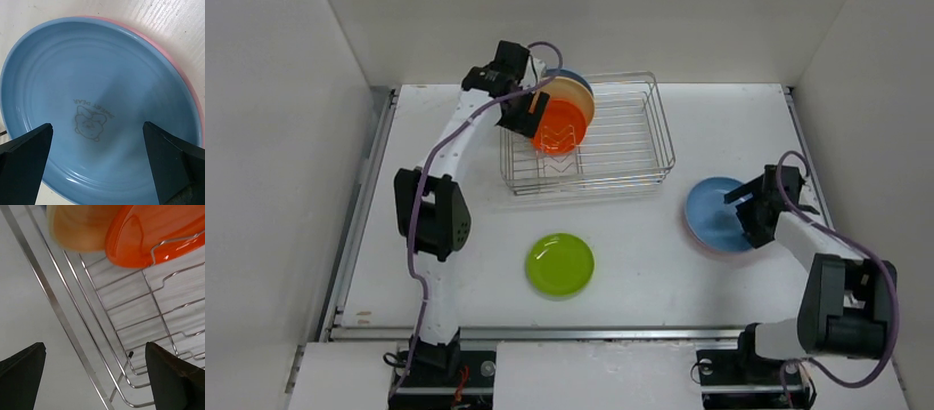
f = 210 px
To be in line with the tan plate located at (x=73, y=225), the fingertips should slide 0.014 meters left.
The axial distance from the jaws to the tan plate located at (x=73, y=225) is 0.069 meters.
